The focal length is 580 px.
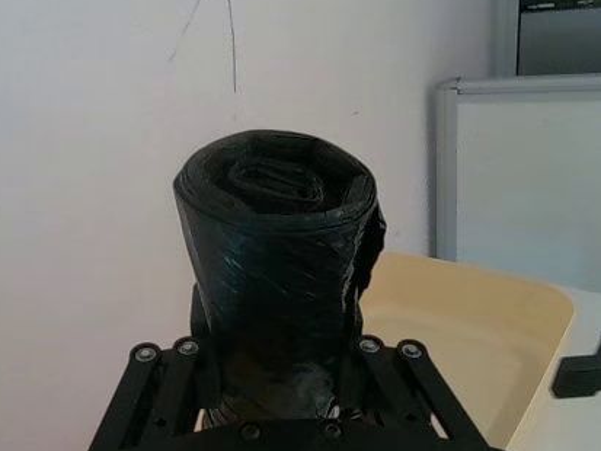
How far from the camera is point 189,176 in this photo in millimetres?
142

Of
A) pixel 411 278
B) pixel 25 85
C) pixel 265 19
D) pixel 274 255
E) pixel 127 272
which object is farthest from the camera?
pixel 411 278

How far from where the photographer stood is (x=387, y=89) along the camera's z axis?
83.5 cm

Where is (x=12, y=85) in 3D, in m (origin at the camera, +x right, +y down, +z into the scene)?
(-0.187, -0.091, 0.364)

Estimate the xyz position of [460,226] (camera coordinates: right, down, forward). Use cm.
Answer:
(28.9, 0.2, 105.4)

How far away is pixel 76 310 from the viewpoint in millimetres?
433

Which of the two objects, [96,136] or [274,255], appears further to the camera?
[96,136]

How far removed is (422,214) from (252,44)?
0.57 metres

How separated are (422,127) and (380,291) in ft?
1.24

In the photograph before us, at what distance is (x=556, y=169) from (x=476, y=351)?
465mm

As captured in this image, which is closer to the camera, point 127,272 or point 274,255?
point 274,255

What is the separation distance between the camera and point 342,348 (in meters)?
0.16

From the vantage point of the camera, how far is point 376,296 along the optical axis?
70.5 cm

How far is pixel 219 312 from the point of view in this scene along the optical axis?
150 mm

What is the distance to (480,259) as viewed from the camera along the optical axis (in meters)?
1.06

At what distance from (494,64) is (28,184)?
1137 millimetres

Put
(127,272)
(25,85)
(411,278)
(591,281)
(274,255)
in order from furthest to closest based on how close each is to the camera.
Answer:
1. (591,281)
2. (411,278)
3. (127,272)
4. (25,85)
5. (274,255)

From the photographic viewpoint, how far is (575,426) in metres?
0.60

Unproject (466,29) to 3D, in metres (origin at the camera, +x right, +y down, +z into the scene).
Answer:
(0.309, -0.366, 1.093)

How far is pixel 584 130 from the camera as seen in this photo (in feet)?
2.99

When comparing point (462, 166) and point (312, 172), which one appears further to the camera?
point (462, 166)

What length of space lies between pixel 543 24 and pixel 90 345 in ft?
4.01

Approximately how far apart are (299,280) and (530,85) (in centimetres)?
89.9
